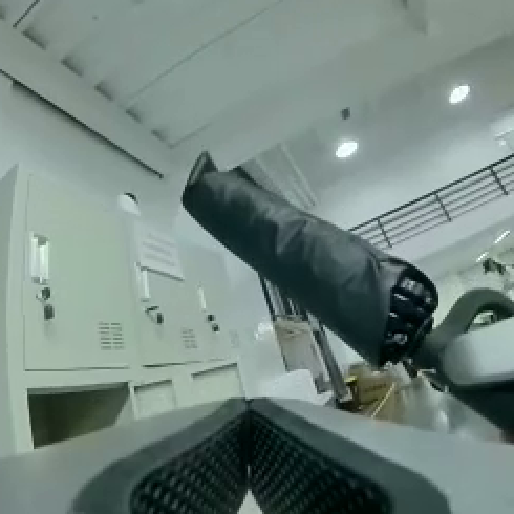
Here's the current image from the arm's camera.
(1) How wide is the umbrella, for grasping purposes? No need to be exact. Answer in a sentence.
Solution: The physical width of the umbrella comes out to 6 centimeters.
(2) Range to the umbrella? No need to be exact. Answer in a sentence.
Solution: Relative to the camera, the umbrella sits at a depth of 20 centimeters.
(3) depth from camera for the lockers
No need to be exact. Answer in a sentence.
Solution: In camera coordinates, the lockers has a depth of 60 centimeters.
